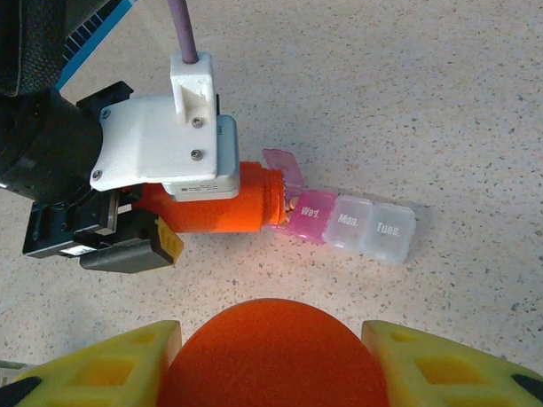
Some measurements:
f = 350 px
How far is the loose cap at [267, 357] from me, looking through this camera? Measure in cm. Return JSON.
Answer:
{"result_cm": 7.3}
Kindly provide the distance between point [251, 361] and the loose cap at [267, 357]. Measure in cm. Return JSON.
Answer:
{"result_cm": 0.3}
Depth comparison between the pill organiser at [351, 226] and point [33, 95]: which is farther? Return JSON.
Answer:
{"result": "pill organiser at [351, 226]"}
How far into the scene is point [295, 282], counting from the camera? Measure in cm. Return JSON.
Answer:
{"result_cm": 26.9}
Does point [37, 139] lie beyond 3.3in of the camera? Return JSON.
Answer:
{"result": true}
